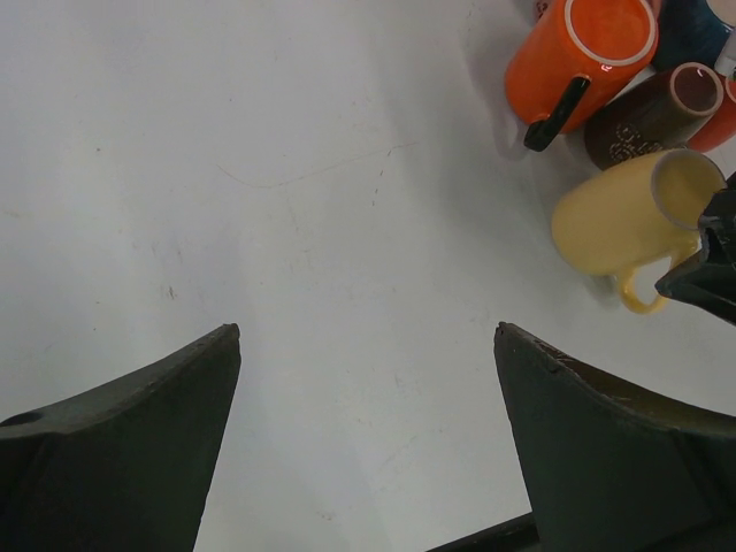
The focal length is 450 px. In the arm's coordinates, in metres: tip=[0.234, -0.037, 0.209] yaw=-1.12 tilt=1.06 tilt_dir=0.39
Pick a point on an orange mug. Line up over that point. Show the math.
Orange mug: pixel (589, 46)
Going straight down, the gripper lands at: (345, 348)
Gap right in the image ≈ 0.169 m
Gap up in the image ≈ 0.206 m
Image right, in the arm's axes = (cos(yaw), sin(yaw)) = (cos(-1.12), sin(-1.12)) = (0.436, -0.900)
Image up, in the arm's axes = (-sin(yaw), cos(yaw)) = (0.900, 0.436)
Move = gap right * image right + gap up * image up = 0.169 * (0.436, -0.900) + 0.206 * (0.900, 0.436) = (0.259, -0.062) m
New position = tip + move = (0.234, -0.037) + (0.259, -0.062) = (0.493, -0.099) m
Distance to move = sqrt(0.259^2 + (-0.062)^2) = 0.266 m
Lined up already (within 0.02 m)? 0.266 >= 0.02, so no
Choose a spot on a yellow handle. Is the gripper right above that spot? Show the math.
Yellow handle: pixel (625, 278)
Going straight down, the gripper lands at: (345, 348)
Gap right in the image ≈ 0.224 m
Gap up in the image ≈ 0.052 m
Image right, in the arm's axes = (cos(yaw), sin(yaw)) = (cos(-1.12), sin(-1.12)) = (0.436, -0.900)
Image up, in the arm's axes = (-sin(yaw), cos(yaw)) = (0.900, 0.436)
Move = gap right * image right + gap up * image up = 0.224 * (0.436, -0.900) + 0.052 * (0.900, 0.436) = (0.144, -0.179) m
New position = tip + move = (0.234, -0.037) + (0.144, -0.179) = (0.378, -0.216) m
Distance to move = sqrt(0.144^2 + (-0.179)^2) = 0.230 m
Lined up (within 0.02 m)? 0.230 >= 0.02, so no
